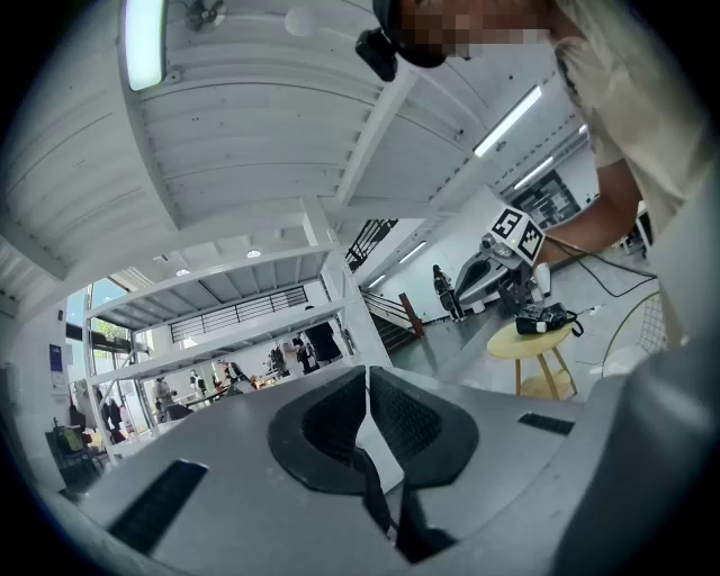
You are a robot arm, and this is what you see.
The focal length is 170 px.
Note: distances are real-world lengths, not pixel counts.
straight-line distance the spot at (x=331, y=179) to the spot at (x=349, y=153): 0.4 meters
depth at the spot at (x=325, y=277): 1.6 meters
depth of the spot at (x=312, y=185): 1.7 meters
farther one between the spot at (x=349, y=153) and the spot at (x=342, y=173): The spot at (x=342, y=173)
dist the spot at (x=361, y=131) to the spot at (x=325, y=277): 1.5 meters
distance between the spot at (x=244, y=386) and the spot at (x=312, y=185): 2.6 meters
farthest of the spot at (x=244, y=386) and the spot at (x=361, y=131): The spot at (x=244, y=386)
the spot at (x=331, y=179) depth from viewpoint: 1.8 meters
